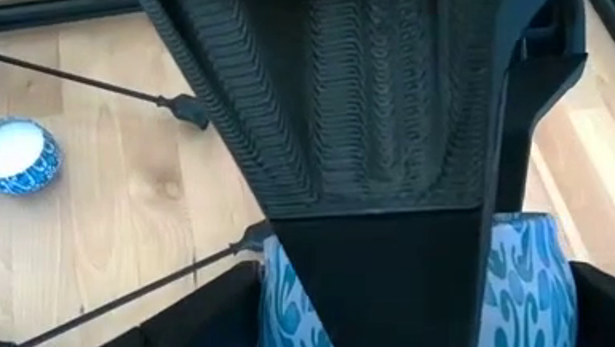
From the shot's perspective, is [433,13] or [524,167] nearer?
[433,13]

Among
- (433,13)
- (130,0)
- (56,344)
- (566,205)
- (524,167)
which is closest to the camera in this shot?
(433,13)

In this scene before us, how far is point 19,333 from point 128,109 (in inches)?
8.22

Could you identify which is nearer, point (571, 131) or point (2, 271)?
point (2, 271)

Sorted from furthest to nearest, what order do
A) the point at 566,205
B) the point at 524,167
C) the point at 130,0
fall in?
the point at 130,0 > the point at 566,205 > the point at 524,167

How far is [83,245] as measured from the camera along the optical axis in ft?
1.46

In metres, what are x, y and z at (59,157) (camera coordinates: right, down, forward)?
(-0.213, -0.013, 0.481)

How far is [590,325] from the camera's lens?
8.5cm

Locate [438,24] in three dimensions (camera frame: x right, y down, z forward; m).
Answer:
(0.015, -0.017, 0.060)

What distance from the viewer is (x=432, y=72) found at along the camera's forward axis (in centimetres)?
6.1

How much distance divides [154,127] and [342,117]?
455mm

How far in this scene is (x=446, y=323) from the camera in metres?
0.07

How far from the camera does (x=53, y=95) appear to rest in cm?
51.3

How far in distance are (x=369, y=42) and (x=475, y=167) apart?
20mm

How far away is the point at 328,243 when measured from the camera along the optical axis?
6.9cm

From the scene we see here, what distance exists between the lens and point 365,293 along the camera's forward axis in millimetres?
70

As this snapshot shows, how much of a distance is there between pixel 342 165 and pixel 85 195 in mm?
442

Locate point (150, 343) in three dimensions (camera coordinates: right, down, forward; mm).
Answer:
(-21, 23, 71)

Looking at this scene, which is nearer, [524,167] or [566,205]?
[524,167]

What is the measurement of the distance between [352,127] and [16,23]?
1.889 ft

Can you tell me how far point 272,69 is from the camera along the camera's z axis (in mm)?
66

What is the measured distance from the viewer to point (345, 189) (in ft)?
0.22

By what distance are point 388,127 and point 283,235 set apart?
21 millimetres
